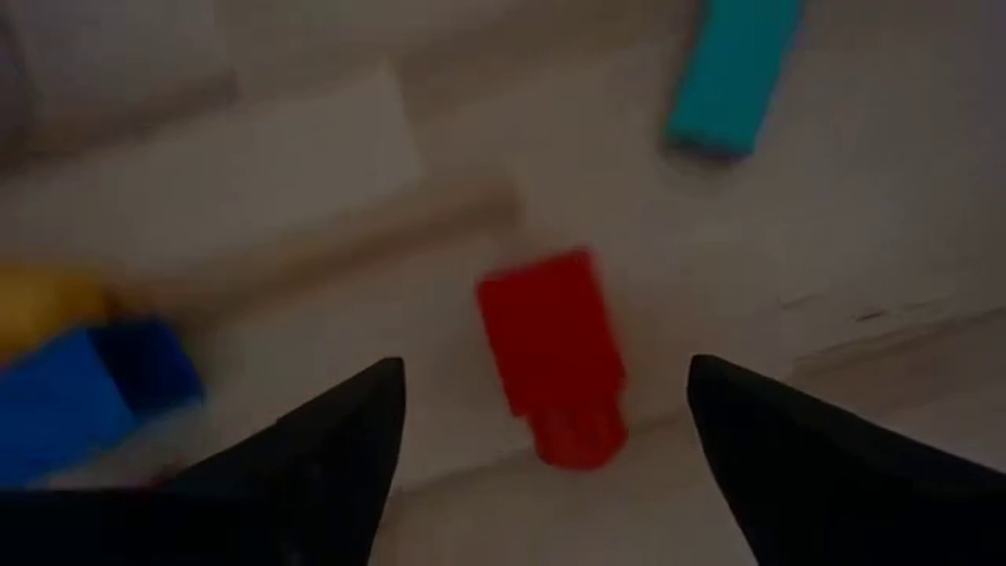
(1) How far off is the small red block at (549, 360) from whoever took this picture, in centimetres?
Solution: 13.1 centimetres.
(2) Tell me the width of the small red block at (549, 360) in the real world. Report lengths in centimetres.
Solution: 3.1 centimetres.
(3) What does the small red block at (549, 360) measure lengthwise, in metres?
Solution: 0.058 metres.
